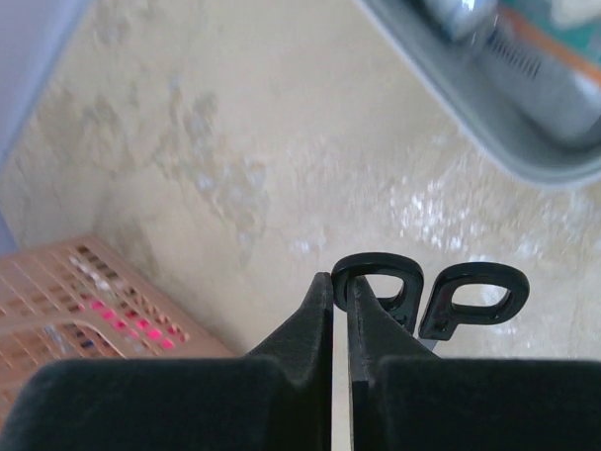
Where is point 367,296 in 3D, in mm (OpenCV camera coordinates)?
(18, 19, 115)

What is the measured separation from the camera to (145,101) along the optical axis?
47.9cm

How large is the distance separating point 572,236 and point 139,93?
438 millimetres

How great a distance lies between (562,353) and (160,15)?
1.492ft

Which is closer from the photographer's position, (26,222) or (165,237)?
(165,237)

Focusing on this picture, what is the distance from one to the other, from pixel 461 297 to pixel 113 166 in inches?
17.43

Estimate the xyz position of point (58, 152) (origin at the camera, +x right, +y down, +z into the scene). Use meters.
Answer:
(-0.331, -0.100, 0.629)

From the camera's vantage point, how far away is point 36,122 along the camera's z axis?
2.125 ft

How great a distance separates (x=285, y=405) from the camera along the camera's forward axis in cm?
4.3

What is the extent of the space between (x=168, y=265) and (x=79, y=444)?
1.692 ft

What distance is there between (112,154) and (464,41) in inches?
17.47

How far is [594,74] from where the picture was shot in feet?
0.617

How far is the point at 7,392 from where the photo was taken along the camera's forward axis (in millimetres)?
563

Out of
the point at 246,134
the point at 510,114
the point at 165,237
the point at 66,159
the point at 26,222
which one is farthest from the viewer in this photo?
the point at 26,222

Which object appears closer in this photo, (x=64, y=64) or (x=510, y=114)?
(x=510, y=114)

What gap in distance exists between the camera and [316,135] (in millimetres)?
352

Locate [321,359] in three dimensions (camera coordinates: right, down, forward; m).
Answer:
(0.004, 0.024, 0.076)

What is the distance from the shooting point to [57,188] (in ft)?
2.149

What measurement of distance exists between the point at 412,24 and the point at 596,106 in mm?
101

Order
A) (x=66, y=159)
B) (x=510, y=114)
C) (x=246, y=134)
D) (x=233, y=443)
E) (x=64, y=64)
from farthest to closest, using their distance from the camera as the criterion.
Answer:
(x=66, y=159), (x=64, y=64), (x=246, y=134), (x=510, y=114), (x=233, y=443)

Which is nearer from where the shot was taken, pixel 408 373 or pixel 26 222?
pixel 408 373

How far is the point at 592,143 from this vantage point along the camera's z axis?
0.197 meters

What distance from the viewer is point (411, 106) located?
295 mm
